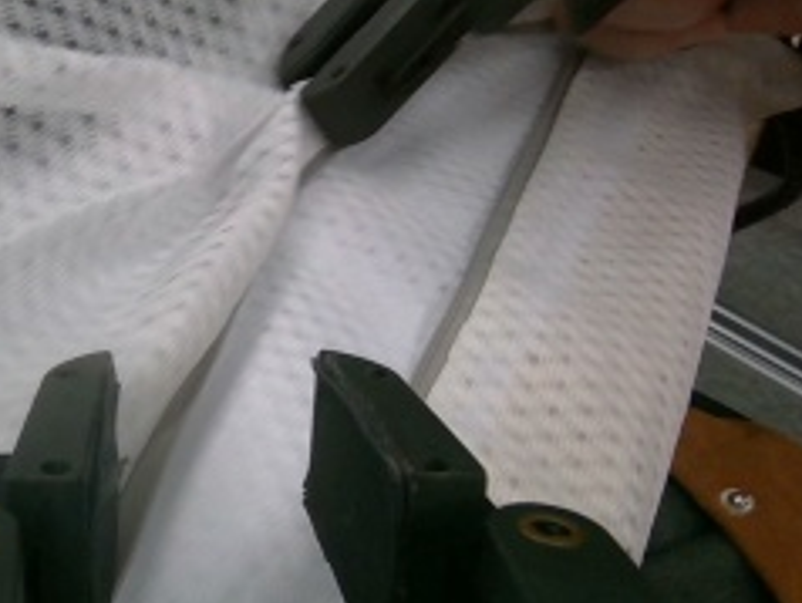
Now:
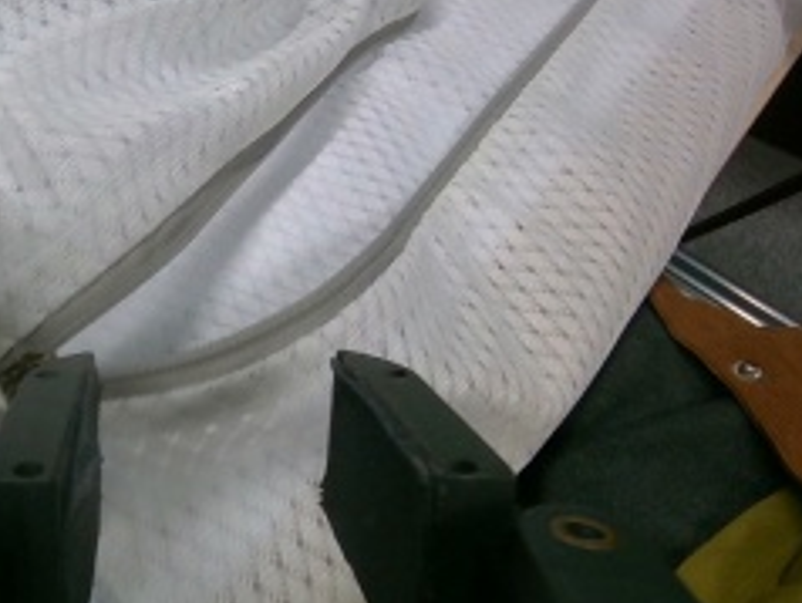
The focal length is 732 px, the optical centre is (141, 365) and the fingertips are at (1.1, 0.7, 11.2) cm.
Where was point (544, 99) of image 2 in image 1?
[515, 270]
